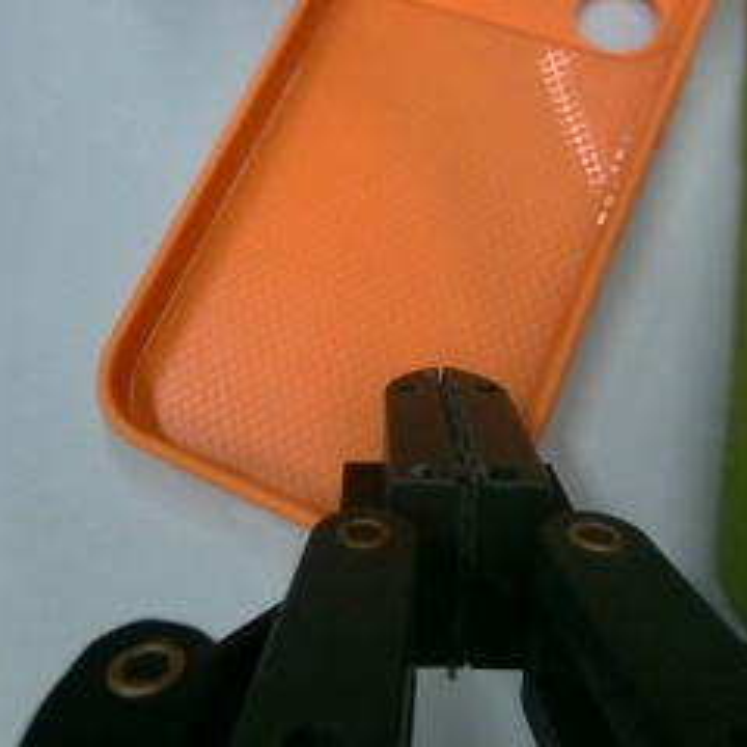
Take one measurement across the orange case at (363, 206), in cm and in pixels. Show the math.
Actual span: about 7.7 cm
Edge pixels: (219, 149), (593, 297)
Apparent span = sqrt((593 - 219)^2 + (297 - 149)^2) = 402 px
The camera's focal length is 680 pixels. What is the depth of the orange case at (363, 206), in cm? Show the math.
Distance from the camera = focal length * actual span / apparent span = 680 * 7.7 / 402 = 13.0 cm
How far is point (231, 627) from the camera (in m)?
0.11
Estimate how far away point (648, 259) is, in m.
0.12
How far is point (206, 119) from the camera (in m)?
0.14
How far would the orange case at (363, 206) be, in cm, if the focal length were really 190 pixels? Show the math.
Distance from the camera = focal length * actual span / apparent span = 190 * 7.7 / 402 = 3.6 cm
